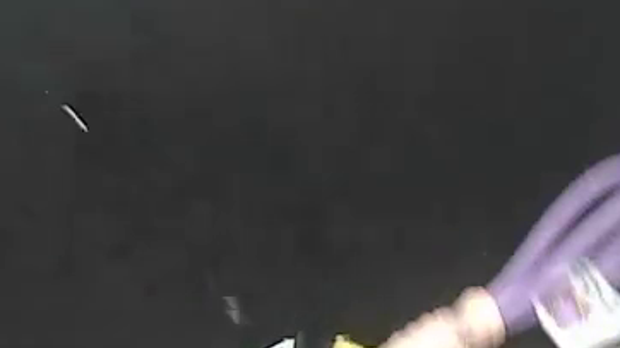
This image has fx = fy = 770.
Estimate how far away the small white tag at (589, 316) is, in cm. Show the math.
Physical size: about 2.6 cm
Edges: (563, 281), (611, 346)
Size in pixels = sqrt((611 - 563)^2 + (346 - 281)^2) = 81 px
Distance = focal length * physical size / size in pixels = 770 * 2.6 / 81 = 24.7 cm
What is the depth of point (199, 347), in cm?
24.0
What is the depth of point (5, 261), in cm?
25.3
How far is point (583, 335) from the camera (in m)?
0.251
